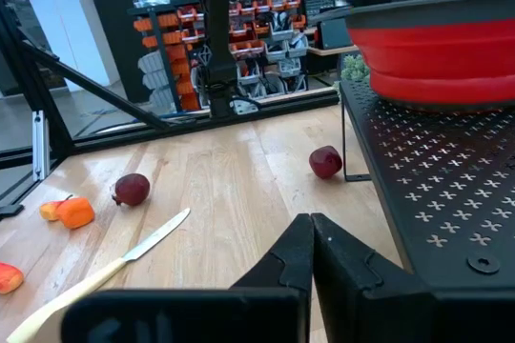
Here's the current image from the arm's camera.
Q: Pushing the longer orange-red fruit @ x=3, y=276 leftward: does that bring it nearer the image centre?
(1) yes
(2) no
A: 2
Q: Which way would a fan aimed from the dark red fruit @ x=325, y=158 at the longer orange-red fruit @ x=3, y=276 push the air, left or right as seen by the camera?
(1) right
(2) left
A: 2
